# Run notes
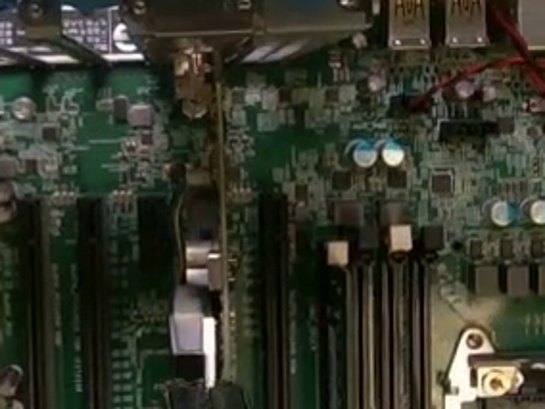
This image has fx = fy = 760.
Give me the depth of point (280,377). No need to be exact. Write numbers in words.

Eleven inches.

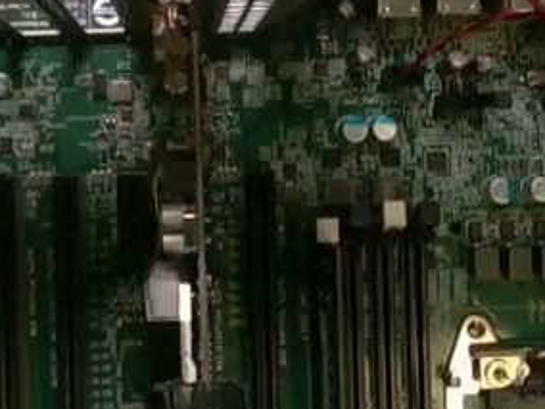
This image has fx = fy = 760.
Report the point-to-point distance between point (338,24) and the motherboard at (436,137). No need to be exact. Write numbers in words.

Two inches.

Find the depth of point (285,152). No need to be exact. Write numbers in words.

Ten inches.

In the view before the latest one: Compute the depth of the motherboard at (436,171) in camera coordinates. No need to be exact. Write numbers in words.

Eleven inches.

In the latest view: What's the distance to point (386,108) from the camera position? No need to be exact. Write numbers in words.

Ten inches.

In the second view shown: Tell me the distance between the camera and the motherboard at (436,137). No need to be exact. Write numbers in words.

Ten inches.

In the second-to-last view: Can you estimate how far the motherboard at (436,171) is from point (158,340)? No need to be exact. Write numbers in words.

Four inches.

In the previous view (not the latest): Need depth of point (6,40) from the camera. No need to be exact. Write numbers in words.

Seven inches.

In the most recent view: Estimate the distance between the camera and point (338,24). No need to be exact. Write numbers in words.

Ten inches.

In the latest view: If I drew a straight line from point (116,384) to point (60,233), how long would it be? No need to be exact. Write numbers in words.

Two inches.

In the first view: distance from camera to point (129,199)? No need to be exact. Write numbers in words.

Ten inches.

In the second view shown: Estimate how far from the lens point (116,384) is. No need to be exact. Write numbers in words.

Ten inches.

